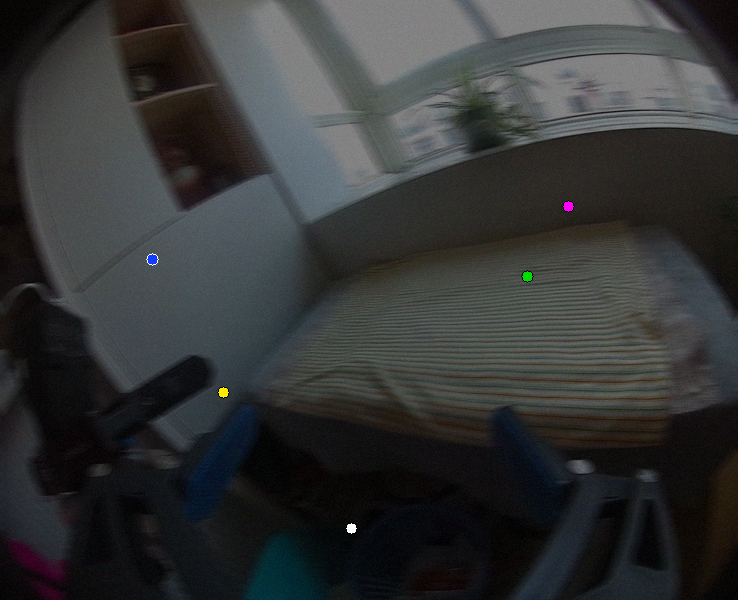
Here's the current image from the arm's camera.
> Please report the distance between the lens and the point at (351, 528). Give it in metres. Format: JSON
{"answer_m": 0.790}
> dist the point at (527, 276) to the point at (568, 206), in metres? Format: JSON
{"answer_m": 0.222}
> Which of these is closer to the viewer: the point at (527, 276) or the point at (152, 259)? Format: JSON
{"answer": "point at (527, 276)"}
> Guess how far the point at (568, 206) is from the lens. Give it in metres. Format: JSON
{"answer_m": 0.415}
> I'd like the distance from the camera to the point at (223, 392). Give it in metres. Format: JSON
{"answer_m": 0.585}
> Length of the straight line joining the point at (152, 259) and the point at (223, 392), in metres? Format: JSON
{"answer_m": 0.343}
